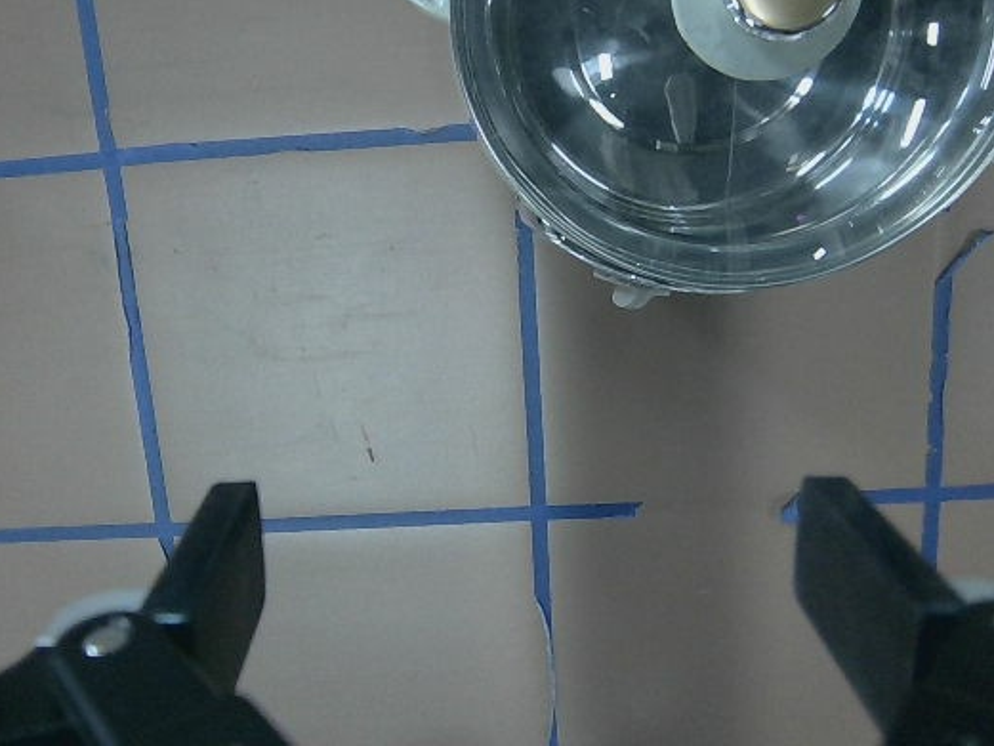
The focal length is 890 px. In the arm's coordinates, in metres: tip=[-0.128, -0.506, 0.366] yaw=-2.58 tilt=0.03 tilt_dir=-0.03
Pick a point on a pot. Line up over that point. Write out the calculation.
Pot: at (601, 241)
Spot straight below the gripper: (514, 233)
Offset right in the picture: about 0.037 m
Offset up in the picture: about 0.013 m
Picture right, in the arm's axes = (cos(yaw), sin(yaw)) = (cos(-2.58), sin(-2.58)) = (-0.846, -0.533)
Picture up, in the arm's axes = (-sin(yaw), cos(yaw)) = (0.533, -0.846)
Move = offset right * picture right + offset up * picture up = 0.037 * (-0.846, -0.533) + 0.013 * (0.533, -0.846) = (-0.024, -0.031) m
New position = tip + move = (-0.128, -0.506) + (-0.024, -0.031) = (-0.152, -0.537) m
Length of the move = sqrt((-0.024)^2 + (-0.031)^2) = 0.039 m
Already lined up (within 0.02 m)? 0.039 >= 0.02, so no
